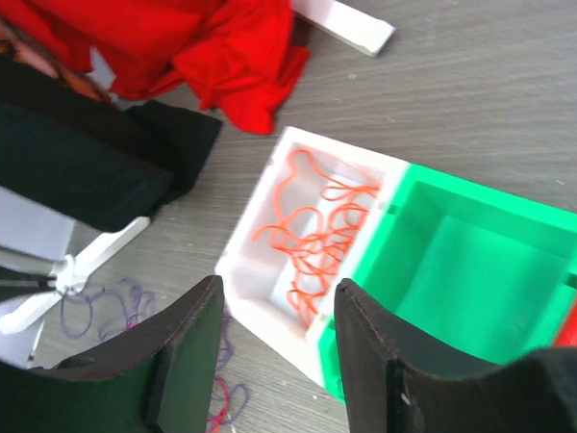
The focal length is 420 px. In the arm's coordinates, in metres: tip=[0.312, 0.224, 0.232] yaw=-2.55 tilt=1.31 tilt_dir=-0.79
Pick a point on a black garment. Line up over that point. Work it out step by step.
Black garment: at (27, 153)
Spot straight below the gripper: (442, 345)
Gap right in the image ≈ -0.237 m
Gap up in the image ≈ 0.140 m
Image right, in the arm's axes = (cos(yaw), sin(yaw)) = (cos(-2.55), sin(-2.55)) = (-0.830, -0.558)
Image up, in the arm's axes = (-sin(yaw), cos(yaw)) = (0.558, -0.830)
Move = gap right * image right + gap up * image up = -0.237 * (-0.830, -0.558) + 0.140 * (0.558, -0.830) = (0.275, 0.016) m
Target = tip + move = (0.312, 0.224) + (0.275, 0.016) = (0.587, 0.240) m
Length of the move = sqrt(0.275^2 + 0.016^2) = 0.275 m
Lined up to begin with (within 0.02 m)? 0.275 >= 0.02, so no
